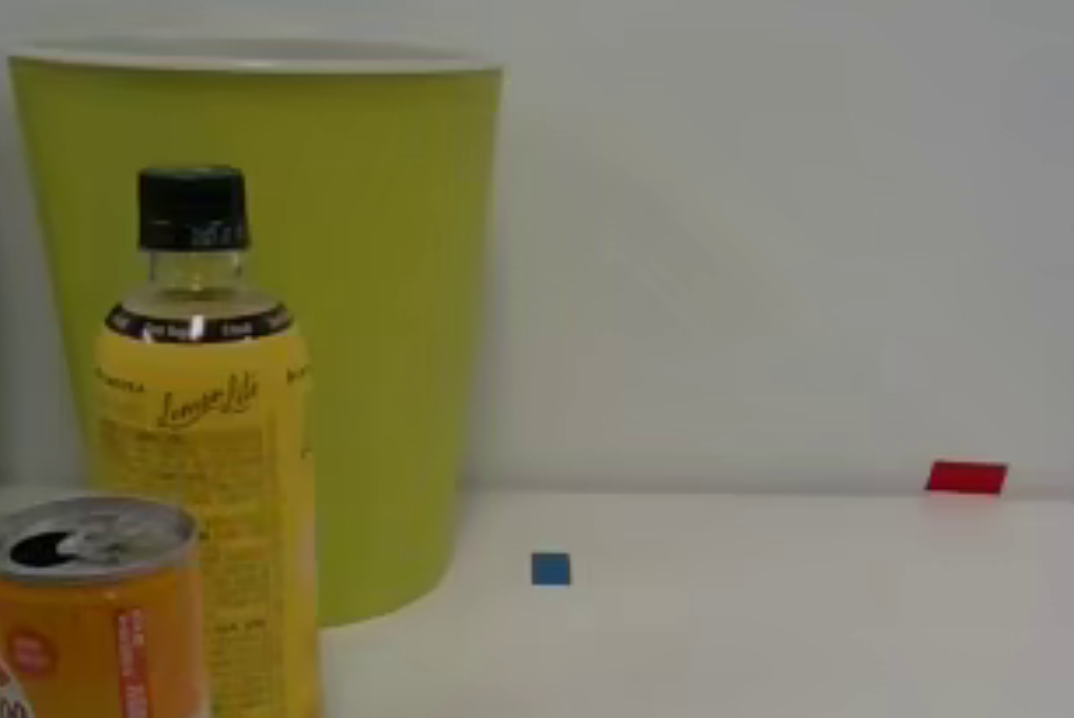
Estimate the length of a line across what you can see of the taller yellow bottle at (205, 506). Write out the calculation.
Real span ~ 15.8 cm
Endpoints: (195, 168), (211, 700)
Apparent span = sqrt((211 - 195)**2 + (700 - 168)**2) = 532 px
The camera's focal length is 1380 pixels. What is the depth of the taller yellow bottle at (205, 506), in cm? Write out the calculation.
Distance = focal length * real span / apparent span = 1380 * 15.8 / 532 = 41.0 cm
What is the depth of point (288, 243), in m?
0.502
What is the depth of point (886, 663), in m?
0.582
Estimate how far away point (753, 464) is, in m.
0.756
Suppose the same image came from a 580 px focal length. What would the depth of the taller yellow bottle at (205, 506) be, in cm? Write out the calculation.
Distance = focal length * real span / apparent span = 580 * 15.8 / 532 = 17.2 cm
